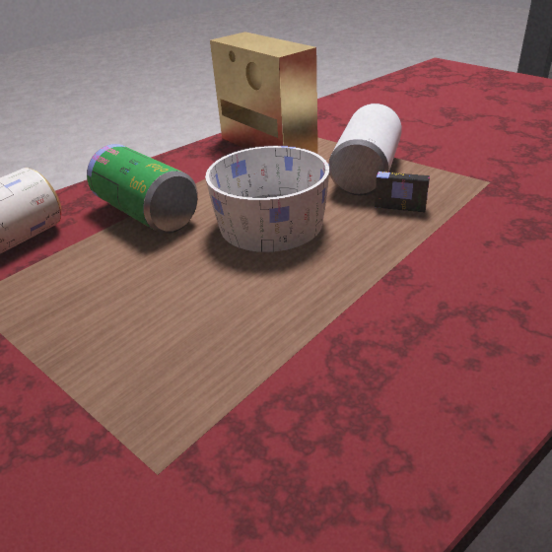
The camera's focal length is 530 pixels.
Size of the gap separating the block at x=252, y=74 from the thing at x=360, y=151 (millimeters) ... 39
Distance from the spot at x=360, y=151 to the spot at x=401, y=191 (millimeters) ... 62
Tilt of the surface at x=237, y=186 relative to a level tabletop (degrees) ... 82
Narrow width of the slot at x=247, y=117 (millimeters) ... 23
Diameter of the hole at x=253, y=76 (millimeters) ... 33
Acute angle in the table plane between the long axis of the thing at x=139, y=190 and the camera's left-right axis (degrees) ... 45
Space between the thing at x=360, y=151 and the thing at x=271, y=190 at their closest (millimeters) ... 30
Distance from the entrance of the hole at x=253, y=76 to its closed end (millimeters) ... 5
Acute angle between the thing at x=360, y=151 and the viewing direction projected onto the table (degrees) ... 20
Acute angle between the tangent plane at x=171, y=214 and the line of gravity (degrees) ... 0
